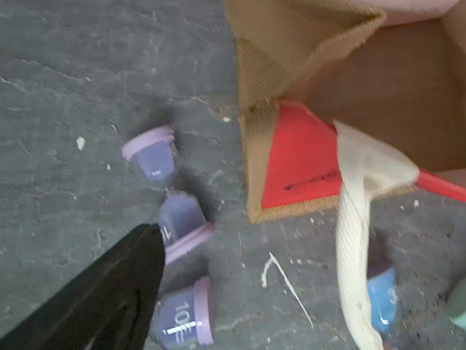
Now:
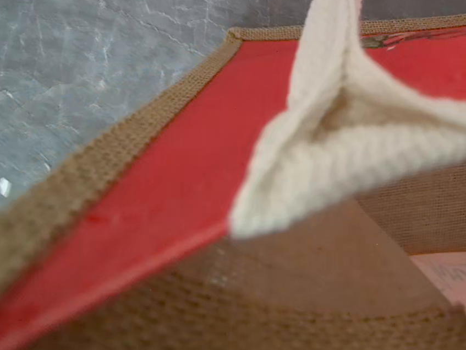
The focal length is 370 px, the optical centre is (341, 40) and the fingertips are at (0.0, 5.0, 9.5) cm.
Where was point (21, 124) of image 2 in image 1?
[96, 99]
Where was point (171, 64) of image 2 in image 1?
[202, 55]
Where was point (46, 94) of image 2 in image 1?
[114, 78]
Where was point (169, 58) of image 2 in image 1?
[201, 52]
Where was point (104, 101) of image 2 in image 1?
[155, 82]
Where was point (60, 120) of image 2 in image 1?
[124, 95]
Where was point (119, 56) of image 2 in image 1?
[166, 52]
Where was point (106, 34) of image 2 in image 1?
[157, 38]
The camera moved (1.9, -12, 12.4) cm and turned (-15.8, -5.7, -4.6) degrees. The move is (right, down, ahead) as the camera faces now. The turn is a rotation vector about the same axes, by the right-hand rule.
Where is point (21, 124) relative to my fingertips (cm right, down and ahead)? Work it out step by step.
In image 1: (96, 99)
Lens distortion: small
With the camera's turn undone = (96, 99) rotated by (15.8, 5.7, 4.6) degrees = (146, -21)
Shift in y = -21 - 124 = -145 px
Pixels from centre = -21 - 40 = -61 px
Depth = (focal length · move down - pixels from centre · move ahead) / shift = (370 · (-12) - (-61) · 12.4) / (-145) = (-4440 - (-756.4)) / (-145) = -3683.6 / (-145) = 25.4 cm
Right of the camera ≈ -22.0 cm
Down from the camera ≈ 5.5 cm
Offset = (right, down, depth) - fingertips = (-22.0, 5.5, 25.4) - (0.0, 5.0, 9.5) = (-22.0, 0.5, 15.9) cm
Would closing now pinch that exact spot? no
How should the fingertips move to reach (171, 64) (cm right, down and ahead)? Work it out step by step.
In image 1: (202, 55)
Lens distortion: small
With the camera's turn undone = (202, 55) rotated by (15.8, 5.7, 4.6) degrees = (243, -57)
Shift in y = -57 - 64 = -121 px
Pixels from centre = -57 - 40 = -97 px
Depth = (focal length · move down - pixels from centre · move ahead) / shift = (370 · (-12) - (-97) · 12.4) / (-121) = (-4440 - (-1202.8)) / (-121) = -3237.2 / (-121) = 26.8 cm
Right of the camera = (x - centre x) · depth / focal length = (171 - 341) · 26.8 / 370 = -12.3 cm
Down from the camera = (y - centre y) · depth / focal length = (64 - 40) · 26.8 / 370 = 1.7 cm
Offset = (right, down, depth) - fingertips = (-12.3, 1.7, 26.8) - (0.0, 5.0, 9.5) = (-12.3, -3.3, 17.3) cm
Would closing now pinch that exact spot? no
